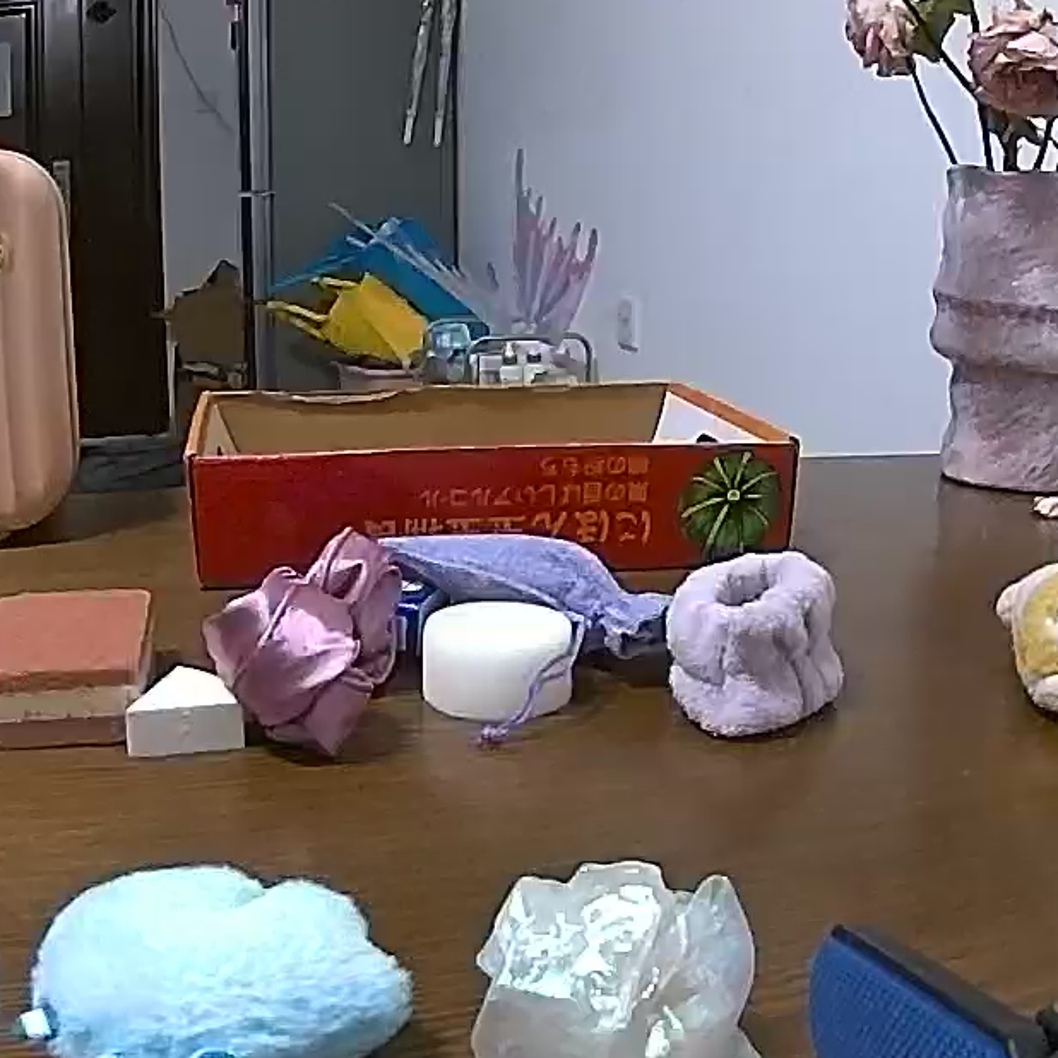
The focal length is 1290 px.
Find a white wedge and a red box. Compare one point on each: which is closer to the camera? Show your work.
White wedge: at (187, 713), depth ≈ 46.5 cm
Red box: at (492, 481), depth ≈ 65.9 cm
Compare the depths: 46.5 < 65.9
Answer: white wedge
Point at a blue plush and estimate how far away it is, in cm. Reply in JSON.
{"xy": [218, 986], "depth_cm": 27.3}
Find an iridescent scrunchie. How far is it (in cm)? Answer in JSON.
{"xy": [620, 995], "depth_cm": 25.9}
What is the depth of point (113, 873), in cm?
38.9
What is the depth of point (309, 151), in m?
3.177
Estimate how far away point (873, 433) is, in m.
1.482
